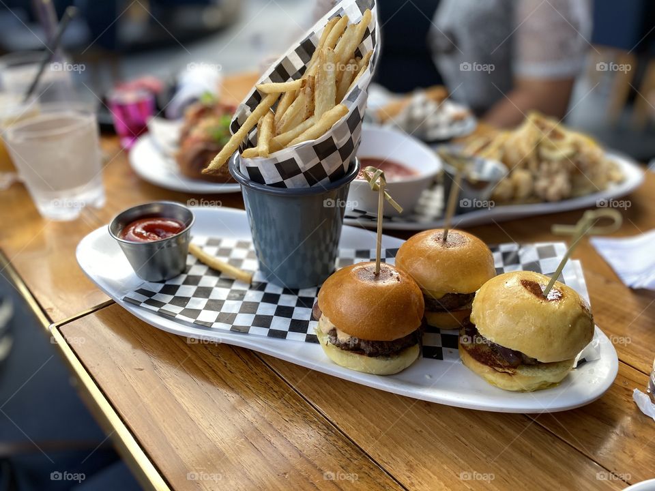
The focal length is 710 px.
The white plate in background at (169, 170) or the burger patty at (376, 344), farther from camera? white plate in background
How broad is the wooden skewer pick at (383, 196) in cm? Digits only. 1.3
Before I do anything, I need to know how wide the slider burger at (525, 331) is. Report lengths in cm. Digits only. 7.2
